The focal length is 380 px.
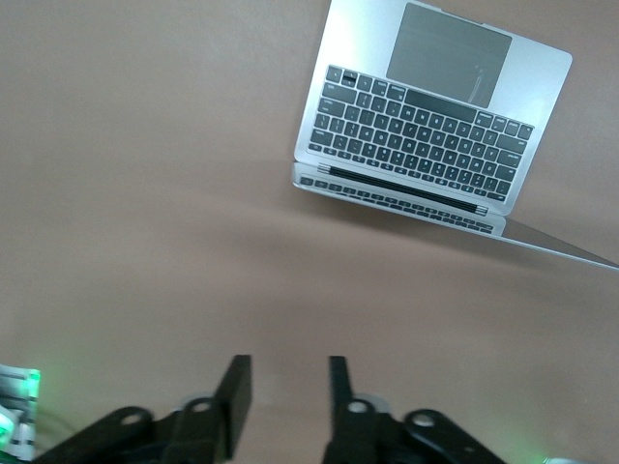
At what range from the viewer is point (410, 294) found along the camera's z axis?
531mm

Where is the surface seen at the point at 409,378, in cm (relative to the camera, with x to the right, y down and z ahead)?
(14.8, 21.8, 57.1)

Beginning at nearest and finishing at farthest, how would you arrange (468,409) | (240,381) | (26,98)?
1. (240,381)
2. (26,98)
3. (468,409)

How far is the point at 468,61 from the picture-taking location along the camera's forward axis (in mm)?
447

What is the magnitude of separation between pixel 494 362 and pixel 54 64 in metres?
0.710

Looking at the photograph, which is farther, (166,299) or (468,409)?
(468,409)

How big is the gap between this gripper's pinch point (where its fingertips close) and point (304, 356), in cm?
40.2

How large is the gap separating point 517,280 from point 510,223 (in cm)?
9.8

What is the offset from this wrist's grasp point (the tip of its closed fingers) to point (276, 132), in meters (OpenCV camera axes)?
(-0.034, -0.189, 0.297)

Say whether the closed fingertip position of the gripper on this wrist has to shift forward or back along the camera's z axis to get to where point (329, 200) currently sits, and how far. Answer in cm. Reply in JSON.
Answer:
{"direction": "forward", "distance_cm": 32.4}

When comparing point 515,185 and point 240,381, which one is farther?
point 515,185

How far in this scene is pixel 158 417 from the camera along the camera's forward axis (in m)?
0.565

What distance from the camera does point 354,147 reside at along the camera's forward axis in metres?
0.466

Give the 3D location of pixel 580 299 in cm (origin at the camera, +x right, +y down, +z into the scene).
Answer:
(39.7, 9.3, 55.0)

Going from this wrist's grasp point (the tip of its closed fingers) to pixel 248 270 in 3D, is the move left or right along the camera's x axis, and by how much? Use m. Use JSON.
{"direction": "left", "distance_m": 0.077}

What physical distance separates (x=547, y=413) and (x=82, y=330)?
727mm

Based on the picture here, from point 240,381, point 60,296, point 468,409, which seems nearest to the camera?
point 240,381

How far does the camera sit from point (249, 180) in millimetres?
475

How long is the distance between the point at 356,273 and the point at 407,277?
0.240 ft

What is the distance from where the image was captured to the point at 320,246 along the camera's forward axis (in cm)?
50.5

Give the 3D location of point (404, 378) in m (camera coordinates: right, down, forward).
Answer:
(0.141, 0.217, 0.570)

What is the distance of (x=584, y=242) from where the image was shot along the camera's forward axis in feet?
1.723

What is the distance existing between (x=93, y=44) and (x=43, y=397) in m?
0.494

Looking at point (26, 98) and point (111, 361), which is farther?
point (111, 361)

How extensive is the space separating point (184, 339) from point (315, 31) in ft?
1.442

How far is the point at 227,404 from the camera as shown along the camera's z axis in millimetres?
126

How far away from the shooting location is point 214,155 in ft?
1.524
